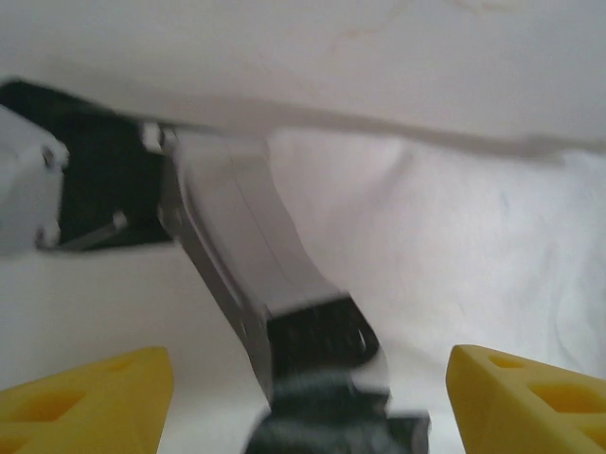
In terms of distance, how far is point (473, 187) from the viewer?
0.633 feet

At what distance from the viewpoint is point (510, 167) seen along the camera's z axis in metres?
0.203

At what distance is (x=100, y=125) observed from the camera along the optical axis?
10.7 centimetres

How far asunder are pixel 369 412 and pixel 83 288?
109mm

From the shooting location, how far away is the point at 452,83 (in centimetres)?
19.3

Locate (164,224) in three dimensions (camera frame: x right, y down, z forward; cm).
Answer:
(-4.2, -0.1, 11.2)

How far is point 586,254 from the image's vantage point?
21.8cm

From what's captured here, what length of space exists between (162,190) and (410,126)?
12.4 cm

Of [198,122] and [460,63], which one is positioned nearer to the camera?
[198,122]

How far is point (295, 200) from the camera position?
16.0cm

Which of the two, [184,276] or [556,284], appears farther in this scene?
[556,284]

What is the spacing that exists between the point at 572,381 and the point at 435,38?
0.579 feet

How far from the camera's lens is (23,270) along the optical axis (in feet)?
0.411

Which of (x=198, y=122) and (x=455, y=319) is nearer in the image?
(x=198, y=122)

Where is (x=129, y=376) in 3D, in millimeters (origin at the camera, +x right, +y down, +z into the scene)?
(-35, 31, 75)

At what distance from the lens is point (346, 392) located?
125mm

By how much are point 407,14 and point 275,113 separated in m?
0.092
